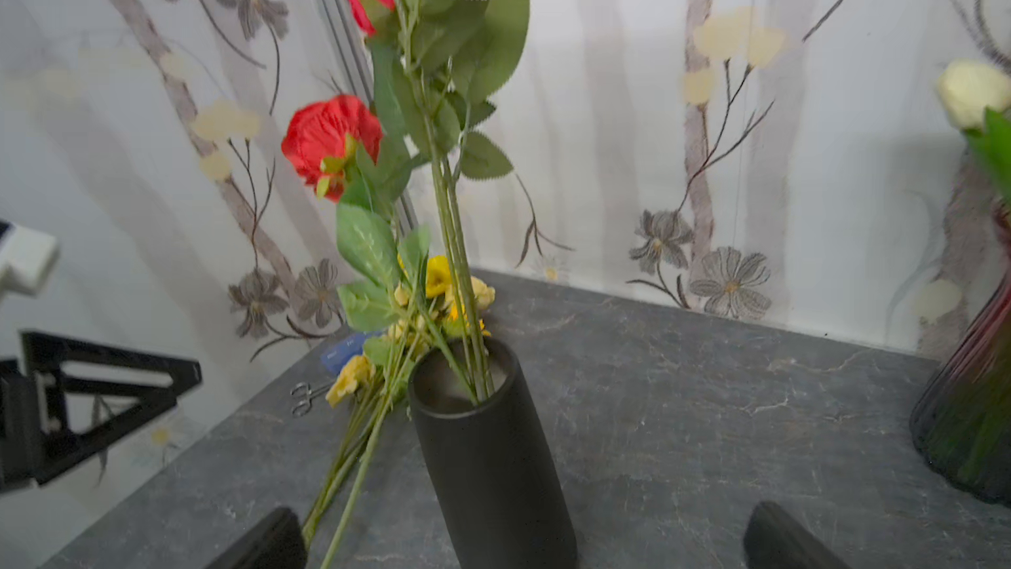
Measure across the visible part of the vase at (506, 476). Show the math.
Actual span ≈ 8.1 cm
Edges: (437, 499), (552, 461)
Apparent span = √((552 − 437)² + (499 − 461)²) = 121 px
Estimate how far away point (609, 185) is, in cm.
62.8
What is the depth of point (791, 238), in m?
0.527
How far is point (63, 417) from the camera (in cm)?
22.9
